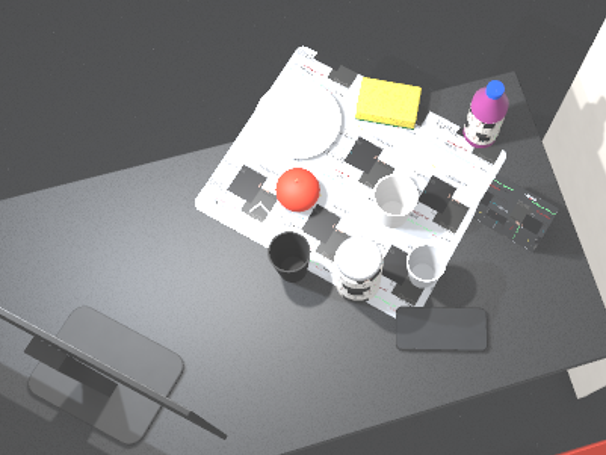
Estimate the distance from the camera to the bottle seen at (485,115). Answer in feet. around 4.8 ft
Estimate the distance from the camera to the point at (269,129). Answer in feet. around 5.3 ft
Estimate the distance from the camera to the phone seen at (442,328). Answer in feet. around 4.8 ft
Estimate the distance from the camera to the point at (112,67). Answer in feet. around 8.9 ft
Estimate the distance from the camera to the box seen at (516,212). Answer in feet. around 4.8 ft
